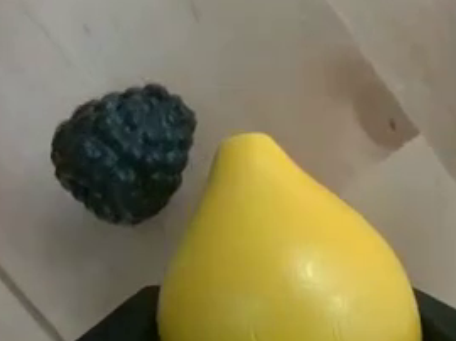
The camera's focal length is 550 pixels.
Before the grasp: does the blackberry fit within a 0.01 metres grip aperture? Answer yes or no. no
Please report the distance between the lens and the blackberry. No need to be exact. 0.10 metres
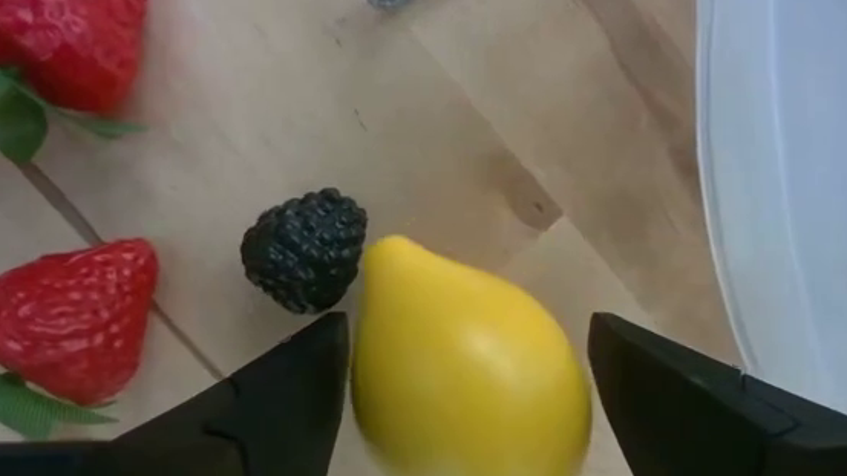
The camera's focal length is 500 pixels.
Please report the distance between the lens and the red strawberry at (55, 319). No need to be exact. 0.09 metres
